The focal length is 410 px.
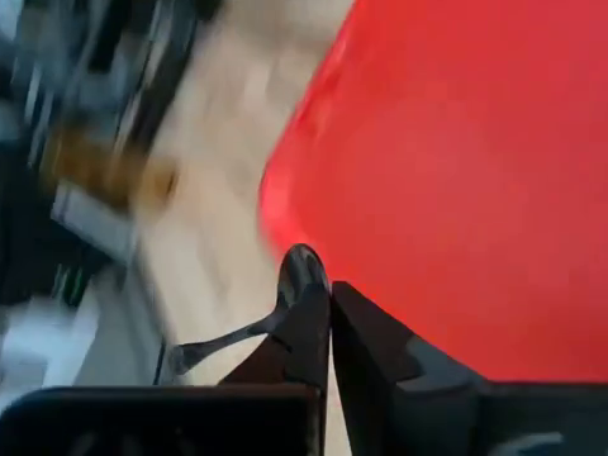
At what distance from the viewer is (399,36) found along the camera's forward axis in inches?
13.46

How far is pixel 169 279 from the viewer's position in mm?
555

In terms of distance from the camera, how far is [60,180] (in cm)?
52.4

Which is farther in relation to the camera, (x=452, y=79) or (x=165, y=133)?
(x=165, y=133)

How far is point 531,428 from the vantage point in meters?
0.036

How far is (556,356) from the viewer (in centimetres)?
22.0

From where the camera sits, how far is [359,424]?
0.251ft

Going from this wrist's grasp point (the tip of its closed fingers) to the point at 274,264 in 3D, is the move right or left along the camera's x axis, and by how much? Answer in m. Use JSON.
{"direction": "left", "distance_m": 0.037}

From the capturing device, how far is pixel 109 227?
678 mm

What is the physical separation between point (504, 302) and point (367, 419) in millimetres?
204

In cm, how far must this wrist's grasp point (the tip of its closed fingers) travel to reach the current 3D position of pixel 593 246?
18.2

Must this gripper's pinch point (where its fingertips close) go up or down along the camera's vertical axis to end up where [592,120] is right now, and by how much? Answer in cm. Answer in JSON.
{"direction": "up", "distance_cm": 7.8}

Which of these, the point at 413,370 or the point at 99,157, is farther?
the point at 99,157

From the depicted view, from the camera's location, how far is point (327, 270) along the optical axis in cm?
34.8

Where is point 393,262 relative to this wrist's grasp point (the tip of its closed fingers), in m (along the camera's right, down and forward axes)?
(0.058, 0.007, 0.195)

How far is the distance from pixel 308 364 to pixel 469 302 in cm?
22.2

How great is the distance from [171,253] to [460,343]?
1.369ft

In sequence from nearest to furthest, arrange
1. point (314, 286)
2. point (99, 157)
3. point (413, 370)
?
point (413, 370)
point (314, 286)
point (99, 157)

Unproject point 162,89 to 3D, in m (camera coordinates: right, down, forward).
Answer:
(-0.227, -0.222, 0.651)

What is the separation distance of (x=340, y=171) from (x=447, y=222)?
11.4 cm

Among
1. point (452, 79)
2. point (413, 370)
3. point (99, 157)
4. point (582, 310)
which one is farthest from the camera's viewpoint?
point (99, 157)

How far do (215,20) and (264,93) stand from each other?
8.66 inches

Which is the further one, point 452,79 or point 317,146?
point 317,146

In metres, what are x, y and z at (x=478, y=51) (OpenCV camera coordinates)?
(0.121, -0.123, 0.288)

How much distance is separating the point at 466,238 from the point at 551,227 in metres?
0.049

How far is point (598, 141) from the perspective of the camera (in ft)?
0.743

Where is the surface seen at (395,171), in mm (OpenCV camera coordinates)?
(70, -43, 319)
